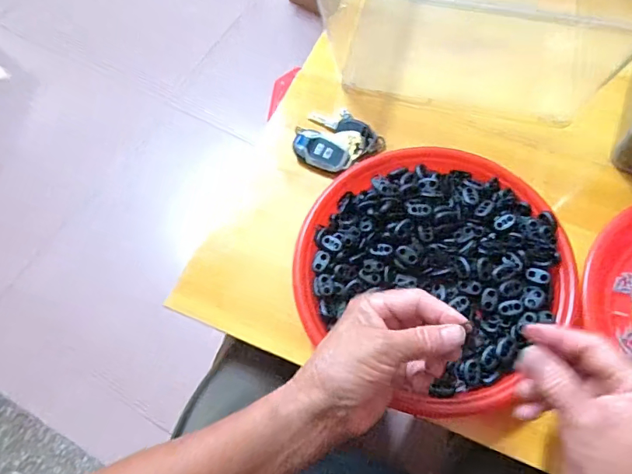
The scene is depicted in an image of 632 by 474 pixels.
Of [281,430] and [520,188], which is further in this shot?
[520,188]

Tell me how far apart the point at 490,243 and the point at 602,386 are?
0.152 meters

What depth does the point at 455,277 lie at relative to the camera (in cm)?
39.8

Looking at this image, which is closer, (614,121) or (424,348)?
(424,348)

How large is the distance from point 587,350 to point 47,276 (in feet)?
3.565

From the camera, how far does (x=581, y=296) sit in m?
0.378

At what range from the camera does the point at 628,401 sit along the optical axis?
0.261 metres

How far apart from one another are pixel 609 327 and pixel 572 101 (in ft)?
0.856

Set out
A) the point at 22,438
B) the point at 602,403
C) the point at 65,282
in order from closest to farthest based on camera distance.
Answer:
the point at 602,403, the point at 22,438, the point at 65,282

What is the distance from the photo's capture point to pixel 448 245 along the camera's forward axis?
40.7 centimetres

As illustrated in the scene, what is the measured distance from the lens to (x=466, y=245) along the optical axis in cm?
40.4

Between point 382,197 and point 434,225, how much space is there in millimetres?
54

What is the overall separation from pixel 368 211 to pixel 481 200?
0.105 metres

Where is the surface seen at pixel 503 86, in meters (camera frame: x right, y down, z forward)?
(0.223, -0.179, 0.537)

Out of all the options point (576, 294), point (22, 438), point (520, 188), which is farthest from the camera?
point (22, 438)

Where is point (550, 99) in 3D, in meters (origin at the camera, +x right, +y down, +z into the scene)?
(0.268, -0.156, 0.511)

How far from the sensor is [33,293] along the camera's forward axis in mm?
1030

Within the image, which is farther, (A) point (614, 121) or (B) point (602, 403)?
(A) point (614, 121)

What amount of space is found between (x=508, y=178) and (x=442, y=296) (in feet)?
0.436

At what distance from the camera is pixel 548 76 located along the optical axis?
506 mm

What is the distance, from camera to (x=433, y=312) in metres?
0.305

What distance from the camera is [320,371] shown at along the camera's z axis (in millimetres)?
285

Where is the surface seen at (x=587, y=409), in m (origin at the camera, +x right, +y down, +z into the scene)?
(0.162, 0.103, 0.267)
